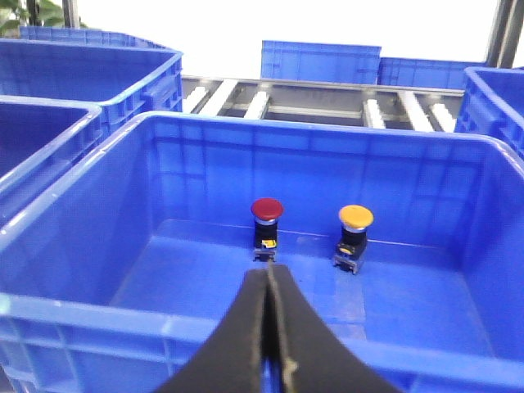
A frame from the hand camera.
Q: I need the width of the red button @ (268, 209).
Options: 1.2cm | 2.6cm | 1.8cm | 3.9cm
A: 3.9cm
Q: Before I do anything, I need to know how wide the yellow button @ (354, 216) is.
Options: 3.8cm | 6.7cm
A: 3.8cm
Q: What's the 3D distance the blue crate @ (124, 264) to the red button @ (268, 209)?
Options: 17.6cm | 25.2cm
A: 17.6cm
